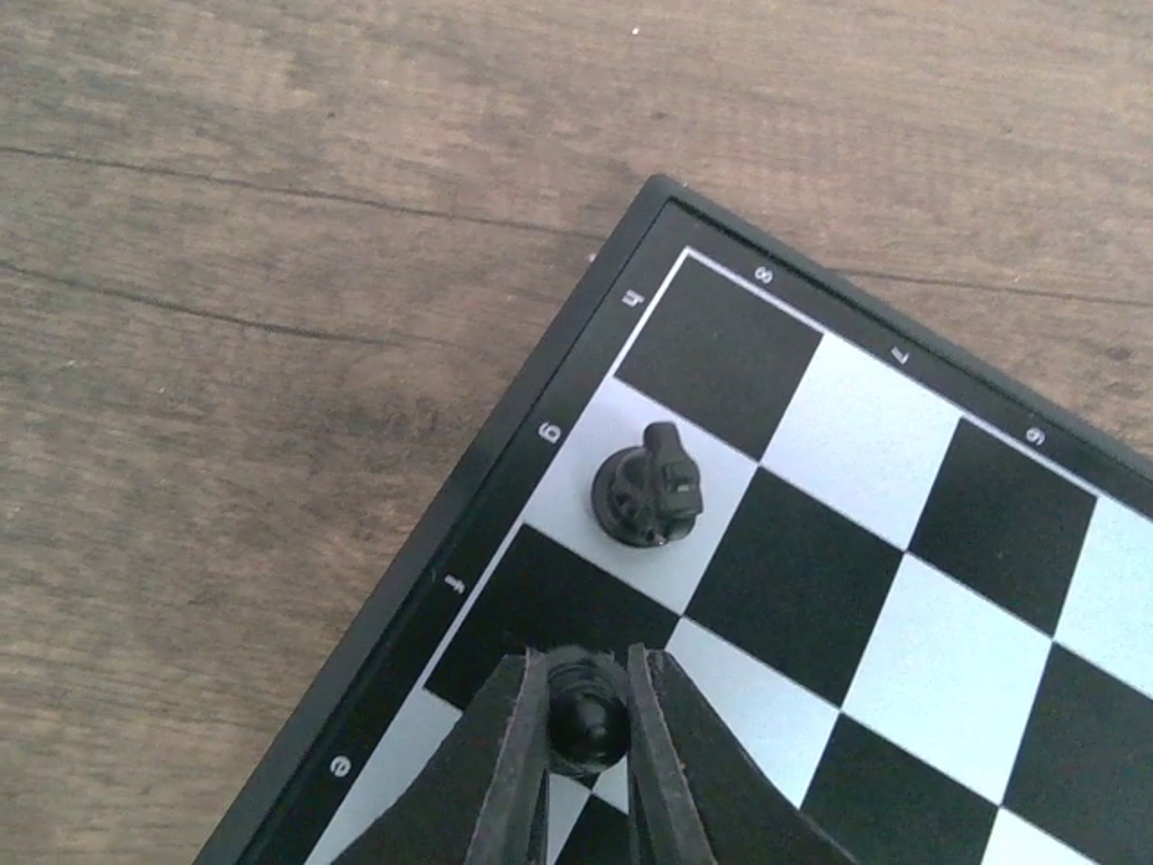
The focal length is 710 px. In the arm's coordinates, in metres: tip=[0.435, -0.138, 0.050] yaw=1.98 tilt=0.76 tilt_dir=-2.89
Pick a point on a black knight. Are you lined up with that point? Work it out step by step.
Black knight: pixel (653, 489)
Where the gripper would land if it went straight down: (588, 695)
Offset right in the image: about 0.009 m
Offset up in the image: about 0.028 m
Image right, in the arm's axes = (cos(yaw), sin(yaw)) = (cos(1.98), sin(1.98)) = (-0.398, 0.917)
Image up, in the arm's axes = (-sin(yaw), cos(yaw)) = (-0.917, -0.398)
Move = offset right * image right + offset up * image up = 0.009 * (-0.398, 0.917) + 0.028 * (-0.917, -0.398) = (-0.029, -0.003) m
New position = tip + move = (0.435, -0.138) + (-0.029, -0.003) = (0.406, -0.141) m
Distance to move = sqrt((-0.029)^2 + (-0.003)^2) = 0.029 m
Lined up (within 0.02 m)? 0.029 >= 0.02, so no
